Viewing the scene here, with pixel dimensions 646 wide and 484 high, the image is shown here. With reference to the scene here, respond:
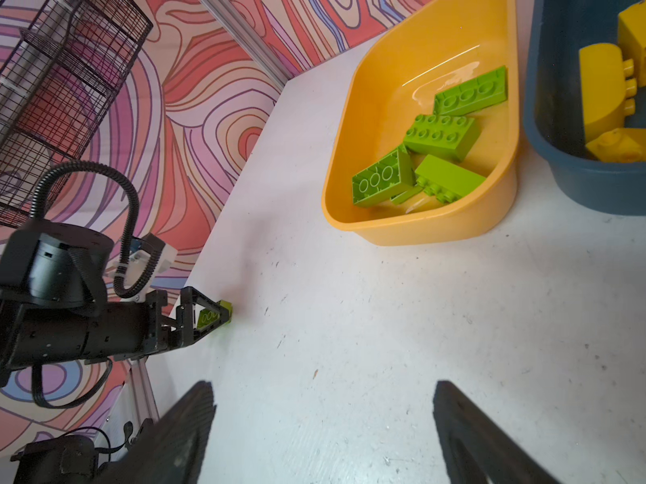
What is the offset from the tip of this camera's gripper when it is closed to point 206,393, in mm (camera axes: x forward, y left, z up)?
(-6, 36, 4)

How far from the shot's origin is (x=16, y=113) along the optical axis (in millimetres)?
432

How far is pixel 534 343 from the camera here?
0.17 meters

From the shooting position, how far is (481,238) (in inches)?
8.70

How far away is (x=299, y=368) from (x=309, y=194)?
232 mm

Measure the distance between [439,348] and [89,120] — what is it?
0.66 metres

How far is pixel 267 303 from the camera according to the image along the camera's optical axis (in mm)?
375

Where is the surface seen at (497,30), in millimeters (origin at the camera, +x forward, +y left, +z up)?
(274, -174, 198)

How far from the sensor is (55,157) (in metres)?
0.47

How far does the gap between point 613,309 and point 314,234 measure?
0.28 metres

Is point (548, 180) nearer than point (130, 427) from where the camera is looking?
Yes

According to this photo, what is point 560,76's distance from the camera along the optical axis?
21.6 centimetres

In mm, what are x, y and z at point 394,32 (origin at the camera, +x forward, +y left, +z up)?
(313, -82, 227)

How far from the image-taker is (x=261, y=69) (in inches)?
27.74

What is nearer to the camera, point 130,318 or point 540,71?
point 540,71

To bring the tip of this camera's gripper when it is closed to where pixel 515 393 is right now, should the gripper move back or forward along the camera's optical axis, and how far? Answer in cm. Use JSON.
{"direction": "forward", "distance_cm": 7.5}

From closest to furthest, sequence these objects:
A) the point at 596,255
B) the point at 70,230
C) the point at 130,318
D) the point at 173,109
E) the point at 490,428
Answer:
1. the point at 490,428
2. the point at 596,255
3. the point at 70,230
4. the point at 130,318
5. the point at 173,109

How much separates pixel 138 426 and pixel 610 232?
0.67m

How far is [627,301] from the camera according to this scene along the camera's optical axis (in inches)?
6.09

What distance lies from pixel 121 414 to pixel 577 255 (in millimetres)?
753

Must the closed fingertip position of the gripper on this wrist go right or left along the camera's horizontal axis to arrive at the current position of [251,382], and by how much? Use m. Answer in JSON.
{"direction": "left", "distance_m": 0.086}

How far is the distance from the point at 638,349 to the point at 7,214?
771 millimetres

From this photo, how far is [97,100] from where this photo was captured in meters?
0.49

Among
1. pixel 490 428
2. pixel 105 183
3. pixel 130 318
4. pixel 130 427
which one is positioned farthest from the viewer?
pixel 105 183

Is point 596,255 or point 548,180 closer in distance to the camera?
point 596,255

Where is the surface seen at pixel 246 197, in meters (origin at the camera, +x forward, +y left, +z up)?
(0.574, 0.165, 0.088)

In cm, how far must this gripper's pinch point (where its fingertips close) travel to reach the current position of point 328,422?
18.1
